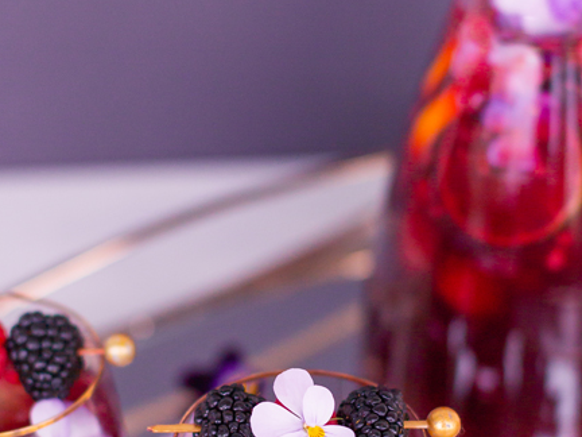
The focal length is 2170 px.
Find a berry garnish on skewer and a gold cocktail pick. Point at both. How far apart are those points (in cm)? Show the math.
Berry garnish on skewer: at (229, 433), depth ≈ 60.5 cm
Gold cocktail pick: at (434, 425), depth ≈ 62.7 cm
Offset across the image ≈ 5.9 cm
Depth offset = 62.7 - 60.5 = 2.2 cm
Distance = √(offset across the image² + depth offset²) = √(5.9² + 2.2²) = 6.3 cm
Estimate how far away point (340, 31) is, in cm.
92.6
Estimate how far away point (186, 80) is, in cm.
93.6
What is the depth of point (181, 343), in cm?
86.7
